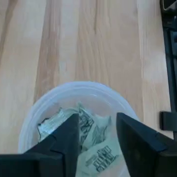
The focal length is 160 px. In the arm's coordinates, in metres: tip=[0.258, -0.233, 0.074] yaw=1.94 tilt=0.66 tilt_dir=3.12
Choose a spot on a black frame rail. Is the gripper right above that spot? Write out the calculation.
Black frame rail: at (174, 59)
Where the gripper would land: (72, 123)
Offset right in the picture ≈ 0.156 m
Offset up in the picture ≈ 0.097 m
Picture right, in the arm's axes = (cos(yaw), sin(yaw)) = (cos(1.94), sin(1.94)) = (-0.361, 0.933)
Picture up, in the arm's axes = (-sin(yaw), cos(yaw)) = (-0.933, -0.361)
Move = offset right × picture right + offset up × picture up = 0.156 × (-0.361, 0.933) + 0.097 × (-0.933, -0.361) = (-0.147, 0.111) m
New position = tip + move = (0.258, -0.233) + (-0.147, 0.111) = (0.111, -0.122) m
Distance to move = √((-0.147)² + 0.111²) = 0.184 m
Lined up (within 0.02 m)? 0.184 ≥ 0.02, so no
